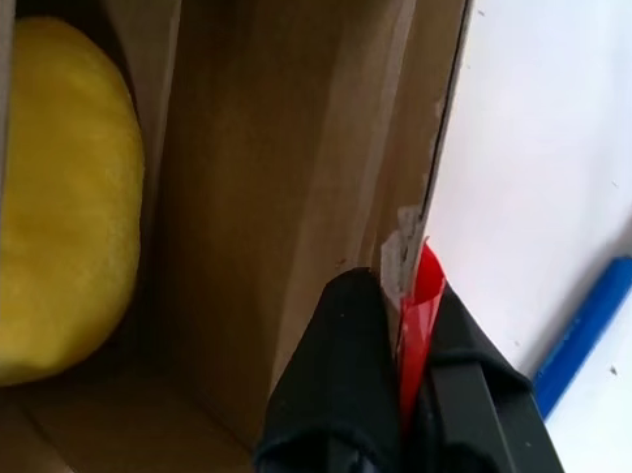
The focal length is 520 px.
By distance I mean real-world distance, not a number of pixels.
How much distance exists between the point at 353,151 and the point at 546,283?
0.141m

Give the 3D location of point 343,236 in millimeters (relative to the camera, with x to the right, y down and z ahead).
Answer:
(6, 0, 114)

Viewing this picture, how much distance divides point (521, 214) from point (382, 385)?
0.168 meters

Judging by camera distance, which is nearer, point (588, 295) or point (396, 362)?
point (396, 362)

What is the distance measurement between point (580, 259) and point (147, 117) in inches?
7.11

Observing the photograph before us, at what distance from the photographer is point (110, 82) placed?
0.413ft

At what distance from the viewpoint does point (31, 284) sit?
0.112 metres

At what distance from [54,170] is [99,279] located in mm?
27

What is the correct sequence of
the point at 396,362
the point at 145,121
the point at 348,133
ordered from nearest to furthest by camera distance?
the point at 396,362 → the point at 348,133 → the point at 145,121

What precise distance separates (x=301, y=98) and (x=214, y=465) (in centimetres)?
9.0

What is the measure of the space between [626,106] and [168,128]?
184 millimetres

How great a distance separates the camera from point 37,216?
0.365ft

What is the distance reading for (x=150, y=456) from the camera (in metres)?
0.120

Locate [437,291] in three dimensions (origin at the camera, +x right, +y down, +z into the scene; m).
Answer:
(0.016, 0.007, 0.066)

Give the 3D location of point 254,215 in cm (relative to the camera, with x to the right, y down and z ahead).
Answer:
(-1.6, -0.5, 13.5)

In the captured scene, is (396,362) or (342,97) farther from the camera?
(342,97)

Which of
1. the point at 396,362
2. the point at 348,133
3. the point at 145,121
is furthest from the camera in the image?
the point at 145,121

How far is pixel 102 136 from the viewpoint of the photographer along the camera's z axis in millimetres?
120

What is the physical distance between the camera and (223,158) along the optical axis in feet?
0.471

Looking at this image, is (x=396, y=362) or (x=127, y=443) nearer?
(x=396, y=362)

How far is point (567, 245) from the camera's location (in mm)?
213

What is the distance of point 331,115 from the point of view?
119mm

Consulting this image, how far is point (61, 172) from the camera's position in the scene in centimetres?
11.4
